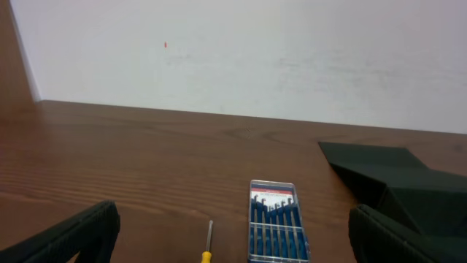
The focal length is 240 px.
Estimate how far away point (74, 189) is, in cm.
35.7
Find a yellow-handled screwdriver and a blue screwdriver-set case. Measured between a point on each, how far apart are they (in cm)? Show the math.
Yellow-handled screwdriver: at (208, 248), depth ≈ 28.1 cm
Blue screwdriver-set case: at (278, 241), depth ≈ 28.0 cm
Gap in the image plane ≈ 8.4 cm
Depth gap = 28.1 - 28.0 = 0.1 cm
Straight-line distance = √(gap in the image plane² + depth gap²) = √(8.4² + 0.1²) = 8.4 cm
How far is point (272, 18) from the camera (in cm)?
51.8
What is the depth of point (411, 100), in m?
0.57
